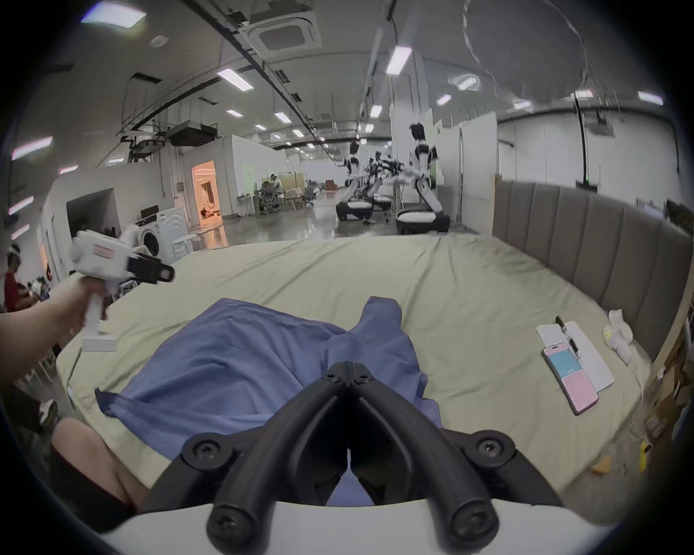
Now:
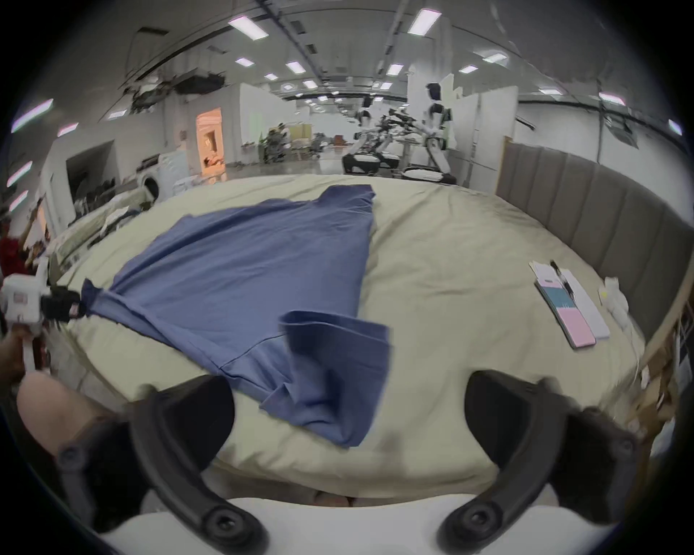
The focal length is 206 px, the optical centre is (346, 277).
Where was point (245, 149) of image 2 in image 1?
[241, 200]
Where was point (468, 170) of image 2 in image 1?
[458, 203]
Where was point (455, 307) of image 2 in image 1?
[470, 407]
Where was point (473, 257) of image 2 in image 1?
[483, 342]
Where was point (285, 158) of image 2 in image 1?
[280, 208]
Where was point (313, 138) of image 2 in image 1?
[306, 186]
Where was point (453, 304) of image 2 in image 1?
[468, 404]
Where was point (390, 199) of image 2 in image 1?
[395, 273]
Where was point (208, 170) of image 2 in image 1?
[206, 221]
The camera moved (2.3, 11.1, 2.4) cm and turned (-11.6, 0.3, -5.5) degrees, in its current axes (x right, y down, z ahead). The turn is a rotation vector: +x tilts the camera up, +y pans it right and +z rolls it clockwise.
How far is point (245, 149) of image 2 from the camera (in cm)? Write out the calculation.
Match in image 1: (241, 200)
Lens distortion: too large to triangulate
Depth by eye ≈ 570.4 cm
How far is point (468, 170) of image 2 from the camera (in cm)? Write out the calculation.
Match in image 1: (458, 203)
Lens distortion: too large to triangulate
Depth by eye ≈ 271.1 cm
